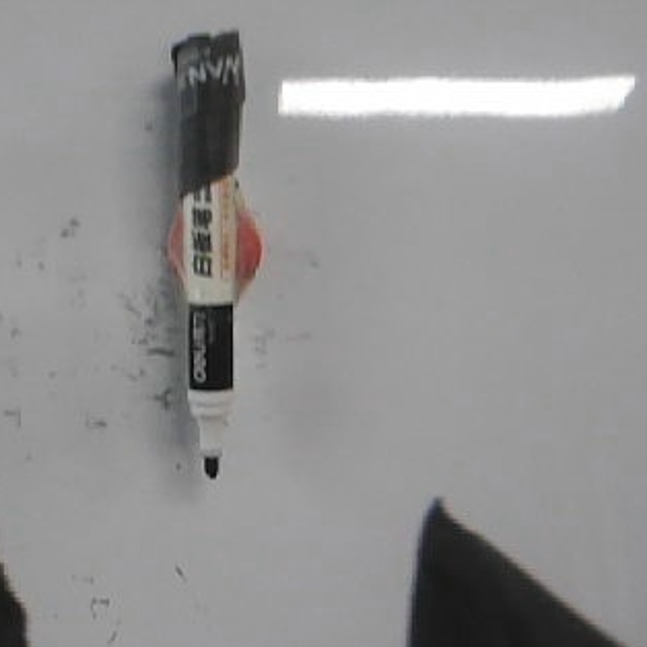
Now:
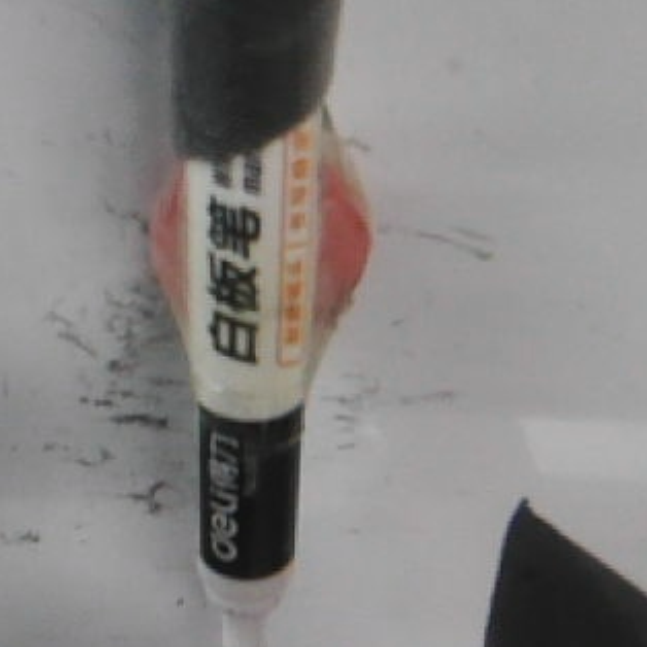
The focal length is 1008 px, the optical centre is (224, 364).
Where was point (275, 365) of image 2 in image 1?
[220, 279]
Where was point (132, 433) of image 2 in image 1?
[156, 360]
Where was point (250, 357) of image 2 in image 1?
[209, 274]
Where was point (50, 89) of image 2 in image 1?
[127, 189]
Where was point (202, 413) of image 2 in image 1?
[190, 307]
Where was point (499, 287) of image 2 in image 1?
[321, 277]
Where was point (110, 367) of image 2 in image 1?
[146, 323]
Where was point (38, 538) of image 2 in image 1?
[105, 424]
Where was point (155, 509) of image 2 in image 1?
[166, 405]
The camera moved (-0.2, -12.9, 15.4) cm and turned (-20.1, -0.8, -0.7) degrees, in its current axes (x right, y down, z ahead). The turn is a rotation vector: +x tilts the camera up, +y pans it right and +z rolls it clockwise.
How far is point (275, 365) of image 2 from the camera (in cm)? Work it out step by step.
Match in image 1: (220, 279)
Lens distortion: small
With the camera's turn undone = (220, 279) rotated by (20.1, 0.8, 0.7) degrees = (238, -104)
Parallax in y = -104 - 365 = -469 px
Pixels from centre = -104 - 364 = -468 px
Depth = (focal length * move down - pixels from centre * move ahead) / parallax = (1008 * (-12.9) - (-468) * 15.4) / (-469) = (-13003.2 - (-7207.2)) / (-469) = -5796 / (-469) = 12.4 cm
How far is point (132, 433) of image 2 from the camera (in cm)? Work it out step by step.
Match in image 1: (156, 360)
Lens distortion: small
With the camera's turn undone = (156, 360) rotated by (20.1, 0.8, 0.7) degrees = (169, -10)
Parallax in y = -10 - 433 = -443 px
Pixels from centre = -10 - 364 = -374 px
Depth = (focal length * move down - pixels from centre * move ahead) / parallax = (1008 * (-12.9) - (-374) * 15.4) / (-443) = (-13003.2 - (-5759.6)) / (-443) = -7243.6 / (-443) = 16.4 cm
